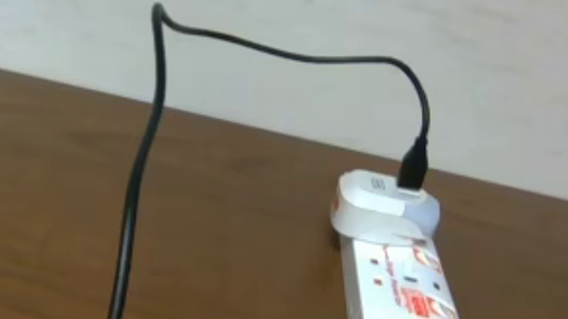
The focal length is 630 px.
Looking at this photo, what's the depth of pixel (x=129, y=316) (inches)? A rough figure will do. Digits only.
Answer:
13
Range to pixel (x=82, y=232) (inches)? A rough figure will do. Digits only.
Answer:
16
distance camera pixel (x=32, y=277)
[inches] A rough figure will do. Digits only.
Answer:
14
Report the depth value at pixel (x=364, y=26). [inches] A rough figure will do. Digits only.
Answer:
23
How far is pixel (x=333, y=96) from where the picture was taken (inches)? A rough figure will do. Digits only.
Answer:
25
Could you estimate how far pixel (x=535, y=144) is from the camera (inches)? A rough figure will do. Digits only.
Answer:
26
